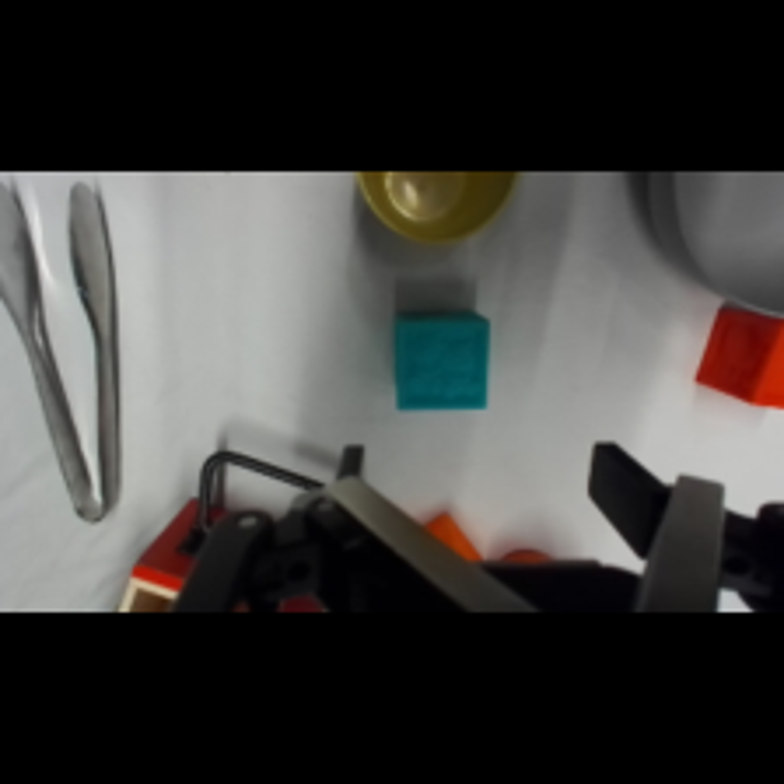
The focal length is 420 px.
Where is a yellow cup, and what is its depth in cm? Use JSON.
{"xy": [418, 204], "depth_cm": 27.5}
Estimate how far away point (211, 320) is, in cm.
29.8
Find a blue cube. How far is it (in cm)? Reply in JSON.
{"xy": [442, 362], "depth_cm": 25.7}
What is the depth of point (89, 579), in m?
0.363
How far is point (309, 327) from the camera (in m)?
0.300
